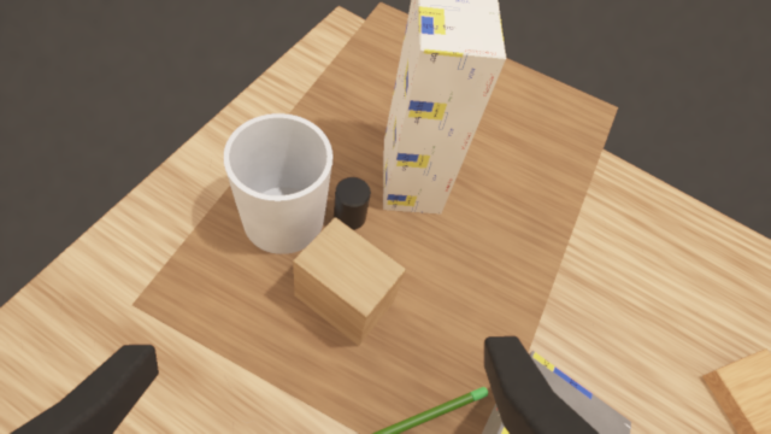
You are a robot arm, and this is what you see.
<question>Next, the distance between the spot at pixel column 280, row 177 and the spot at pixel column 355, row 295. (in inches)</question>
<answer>roughly 5.8 inches</answer>
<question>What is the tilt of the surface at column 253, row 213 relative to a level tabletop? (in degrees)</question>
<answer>roughly 87°</answer>
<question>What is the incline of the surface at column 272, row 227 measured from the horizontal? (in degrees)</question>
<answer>roughly 87°</answer>
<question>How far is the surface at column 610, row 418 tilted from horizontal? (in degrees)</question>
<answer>roughly 32°</answer>
